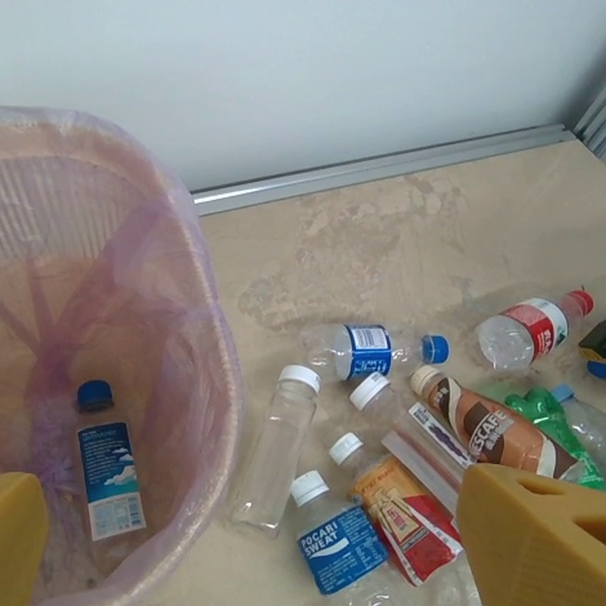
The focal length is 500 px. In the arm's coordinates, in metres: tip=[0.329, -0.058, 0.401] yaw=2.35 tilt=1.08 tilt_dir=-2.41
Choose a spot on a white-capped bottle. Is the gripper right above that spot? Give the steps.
White-capped bottle: at (271, 469)
Spot straight below the gripper: below the picture
Error right in the picture ≈ 0.052 m
Error up in the picture ≈ 0.106 m
Picture right, in the arm's axes = (cos(yaw), sin(yaw)) = (cos(2.35), sin(2.35)) = (-0.703, 0.711)
Picture up, in the arm's axes = (-sin(yaw), cos(yaw)) = (-0.711, -0.703)
Move = error right * picture right + error up * picture up = 0.052 * (-0.703, 0.711) + 0.106 * (-0.711, -0.703) = (-0.112, -0.038) m
Goal = tip + move = (0.329, -0.058) + (-0.112, -0.038) = (0.217, -0.096) m
Length of the move = sqrt((-0.112)^2 + (-0.038)^2) = 0.118 m
Lined up (within 0.02 m)? 0.118 >= 0.02, so no
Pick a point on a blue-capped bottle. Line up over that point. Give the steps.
Blue-capped bottle: at (341, 351)
Spot straight below the gripper: below the picture
Error right in the picture ≈ 0.124 m
Error up in the picture ≈ 0.228 m
Picture right, in the arm's axes = (cos(yaw), sin(yaw)) = (cos(2.35), sin(2.35)) = (-0.703, 0.711)
Picture up, in the arm's axes = (-sin(yaw), cos(yaw)) = (-0.711, -0.703)
Move = error right * picture right + error up * picture up = 0.124 * (-0.703, 0.711) + 0.228 * (-0.711, -0.703) = (-0.249, -0.072) m
Goal = tip + move = (0.329, -0.058) + (-0.249, -0.072) = (0.080, -0.130) m
Length of the move = sqrt((-0.249)^2 + (-0.072)^2) = 0.259 m
Lined up before the move (within 0.02 m)? 0.259 >= 0.02, so no
